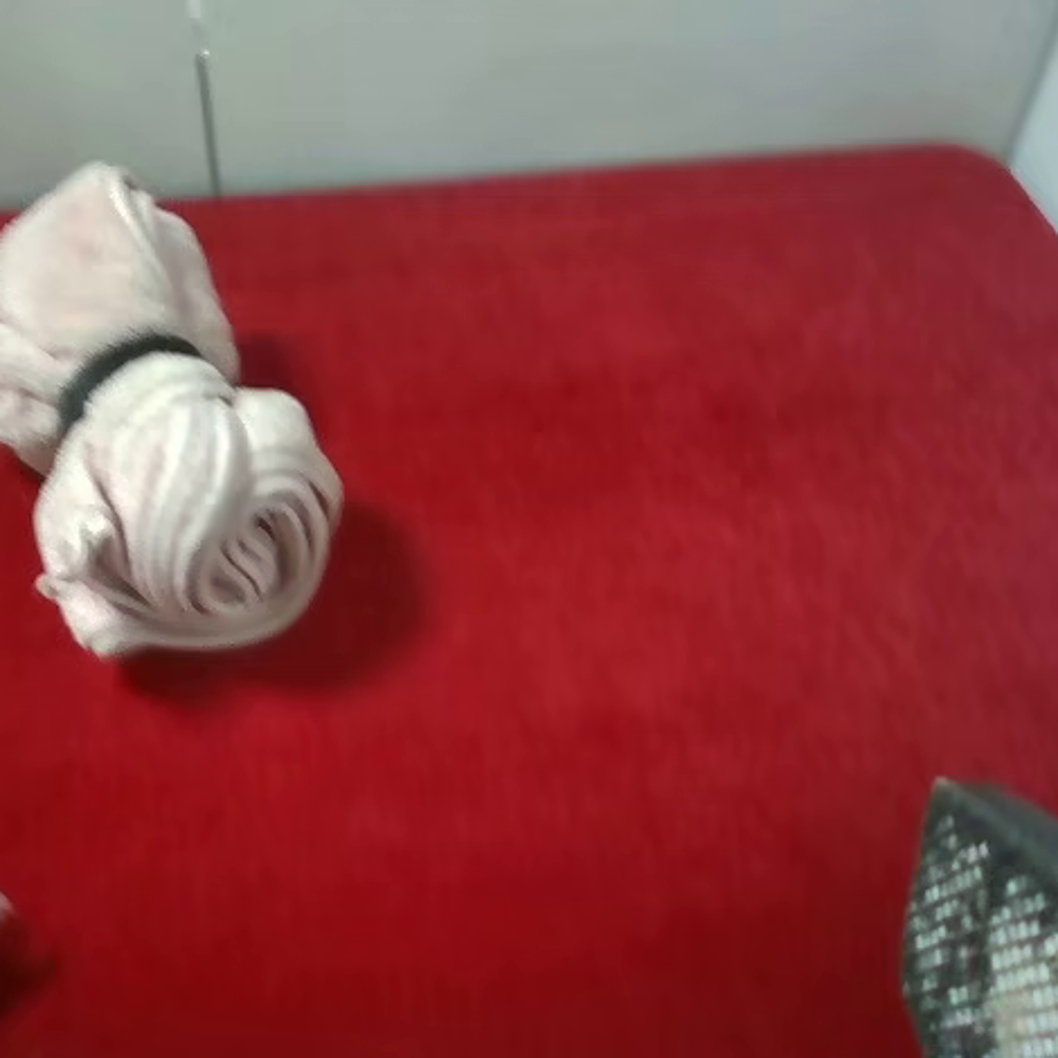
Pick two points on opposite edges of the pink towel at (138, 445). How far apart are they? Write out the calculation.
True size ~ 18.5 cm
Endpoints: (5, 233), (259, 637)
Size in pixels = sqrt((259 - 5)**2 + (637 - 233)**2) = 477 px
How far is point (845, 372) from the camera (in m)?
0.585
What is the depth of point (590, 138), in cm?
68.5
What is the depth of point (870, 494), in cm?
53.8
